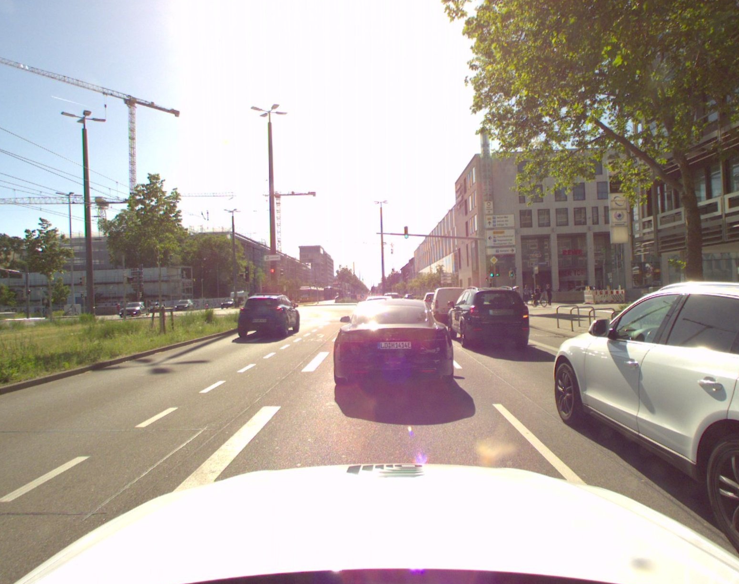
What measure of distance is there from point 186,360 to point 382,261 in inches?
2244

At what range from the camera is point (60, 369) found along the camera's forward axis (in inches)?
373

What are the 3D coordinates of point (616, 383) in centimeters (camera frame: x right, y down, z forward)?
(224, 82, 416)

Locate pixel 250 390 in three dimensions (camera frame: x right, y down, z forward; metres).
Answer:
(-1.95, 1.58, 7.59)

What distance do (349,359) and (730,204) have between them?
21.6 m

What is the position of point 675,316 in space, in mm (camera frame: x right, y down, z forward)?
(2403, 190, 3582)

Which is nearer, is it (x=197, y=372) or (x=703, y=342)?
(x=703, y=342)

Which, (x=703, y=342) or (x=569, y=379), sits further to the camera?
(x=569, y=379)

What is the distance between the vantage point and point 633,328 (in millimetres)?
4399

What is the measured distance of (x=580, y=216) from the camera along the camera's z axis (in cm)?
6516

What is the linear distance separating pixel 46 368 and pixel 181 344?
16.5 feet

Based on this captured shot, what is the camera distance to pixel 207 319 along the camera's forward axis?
70.0 ft

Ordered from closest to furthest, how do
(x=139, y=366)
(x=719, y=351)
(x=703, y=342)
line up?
(x=719, y=351), (x=703, y=342), (x=139, y=366)

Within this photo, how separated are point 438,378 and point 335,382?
1753 mm

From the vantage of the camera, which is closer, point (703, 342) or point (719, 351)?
point (719, 351)

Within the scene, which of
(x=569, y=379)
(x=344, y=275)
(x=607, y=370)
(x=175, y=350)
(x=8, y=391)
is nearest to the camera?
(x=607, y=370)

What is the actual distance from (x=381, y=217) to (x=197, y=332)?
52231 mm

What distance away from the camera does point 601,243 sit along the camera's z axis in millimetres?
67982

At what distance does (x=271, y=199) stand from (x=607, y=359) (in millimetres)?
30300

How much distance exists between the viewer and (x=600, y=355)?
14.9ft

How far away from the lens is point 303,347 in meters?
13.7

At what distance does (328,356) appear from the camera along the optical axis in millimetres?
11532

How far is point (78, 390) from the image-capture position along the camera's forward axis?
7732 millimetres
